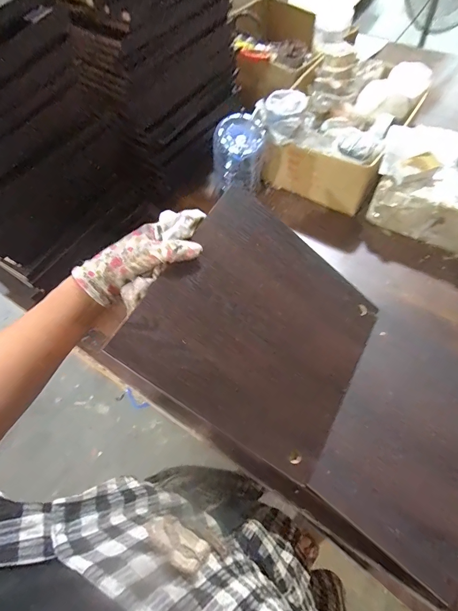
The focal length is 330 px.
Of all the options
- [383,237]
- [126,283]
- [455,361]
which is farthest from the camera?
[383,237]

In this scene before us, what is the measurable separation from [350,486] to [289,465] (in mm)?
218

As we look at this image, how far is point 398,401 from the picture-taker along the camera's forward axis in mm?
563

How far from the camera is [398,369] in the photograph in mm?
574

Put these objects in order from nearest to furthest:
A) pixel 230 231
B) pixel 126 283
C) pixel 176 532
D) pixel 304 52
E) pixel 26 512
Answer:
1. pixel 26 512
2. pixel 176 532
3. pixel 126 283
4. pixel 230 231
5. pixel 304 52

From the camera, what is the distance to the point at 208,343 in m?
0.379

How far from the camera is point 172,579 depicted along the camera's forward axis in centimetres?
21.3

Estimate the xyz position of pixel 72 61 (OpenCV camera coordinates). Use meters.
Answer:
(-0.226, -0.352, 0.475)

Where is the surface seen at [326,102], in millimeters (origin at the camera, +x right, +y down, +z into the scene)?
(207, -434, 703)

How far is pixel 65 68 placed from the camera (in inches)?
18.59

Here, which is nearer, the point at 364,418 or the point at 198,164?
the point at 364,418

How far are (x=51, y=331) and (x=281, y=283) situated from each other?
11.05 inches

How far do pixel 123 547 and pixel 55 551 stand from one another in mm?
44

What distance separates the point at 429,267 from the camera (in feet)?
2.000

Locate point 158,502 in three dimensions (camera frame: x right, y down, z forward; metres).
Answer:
(-0.062, 0.174, 0.291)

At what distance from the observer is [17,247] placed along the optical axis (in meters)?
0.522

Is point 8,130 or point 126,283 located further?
point 8,130

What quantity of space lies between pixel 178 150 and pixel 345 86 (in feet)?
1.246

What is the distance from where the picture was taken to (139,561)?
0.217 metres

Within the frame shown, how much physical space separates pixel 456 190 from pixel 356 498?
542 millimetres

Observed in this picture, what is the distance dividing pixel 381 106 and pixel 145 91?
1.436 feet

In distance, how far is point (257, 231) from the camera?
439mm
